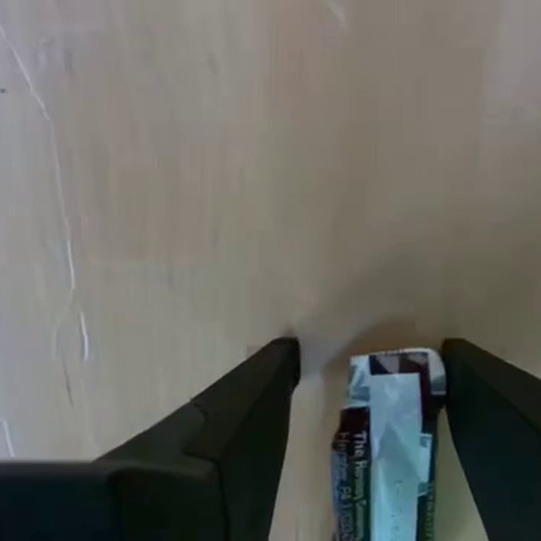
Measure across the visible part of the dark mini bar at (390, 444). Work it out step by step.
Real size ≈ 2.0 cm
Edges: (332, 444), (435, 444)
Apparent size = 435 - 332 = 103 px
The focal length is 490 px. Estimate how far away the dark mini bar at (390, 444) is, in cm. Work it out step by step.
Depth = focal length · real size / apparent size = 490 · 2.0 / 103 = 9.5 cm
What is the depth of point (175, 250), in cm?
9.3
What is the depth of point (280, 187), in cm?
8.8
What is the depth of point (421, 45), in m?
0.079
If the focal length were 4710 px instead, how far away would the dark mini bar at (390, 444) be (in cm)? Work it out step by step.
Depth = focal length · real size / apparent size = 4710 · 2.0 / 103 = 91.5 cm
